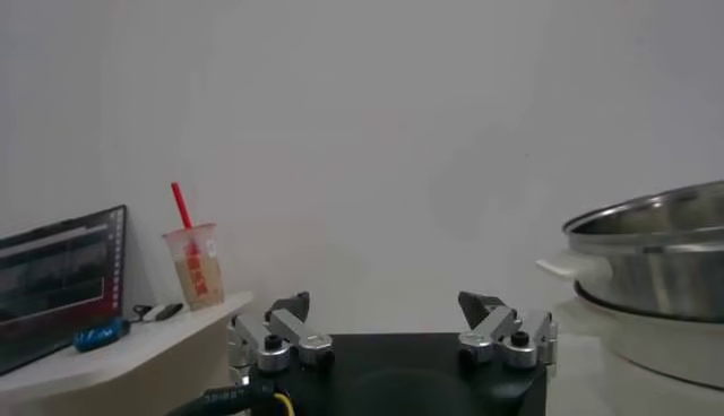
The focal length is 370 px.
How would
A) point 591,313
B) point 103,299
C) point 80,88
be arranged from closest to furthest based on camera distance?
point 591,313
point 103,299
point 80,88

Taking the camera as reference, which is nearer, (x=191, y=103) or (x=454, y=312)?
(x=454, y=312)

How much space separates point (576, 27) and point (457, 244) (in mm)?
439

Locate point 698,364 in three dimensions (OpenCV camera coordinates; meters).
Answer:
(0.281, 0.126, 0.310)

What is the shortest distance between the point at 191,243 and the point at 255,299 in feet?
0.66

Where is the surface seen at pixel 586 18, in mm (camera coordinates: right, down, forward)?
(396, -344, 651)

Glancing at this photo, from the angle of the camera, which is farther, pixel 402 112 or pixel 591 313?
pixel 402 112

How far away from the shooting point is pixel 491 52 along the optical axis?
0.68m

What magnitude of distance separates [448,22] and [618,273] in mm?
549

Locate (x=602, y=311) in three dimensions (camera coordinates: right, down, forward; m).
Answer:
(0.241, 0.098, 0.372)

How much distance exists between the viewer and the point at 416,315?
728mm

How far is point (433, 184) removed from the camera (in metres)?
0.71

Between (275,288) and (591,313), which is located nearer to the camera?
(591,313)

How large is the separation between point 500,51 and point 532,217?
1.016 feet

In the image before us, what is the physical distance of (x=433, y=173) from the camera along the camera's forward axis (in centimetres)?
71.1

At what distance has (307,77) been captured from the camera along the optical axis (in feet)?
2.46

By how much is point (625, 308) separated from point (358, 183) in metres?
0.49

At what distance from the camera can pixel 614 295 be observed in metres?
0.36

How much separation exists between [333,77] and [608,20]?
19.72 inches

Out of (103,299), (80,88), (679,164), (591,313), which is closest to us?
(591,313)

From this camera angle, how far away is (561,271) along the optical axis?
1.237ft

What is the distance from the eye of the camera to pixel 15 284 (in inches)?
32.61

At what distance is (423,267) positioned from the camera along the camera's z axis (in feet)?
2.37
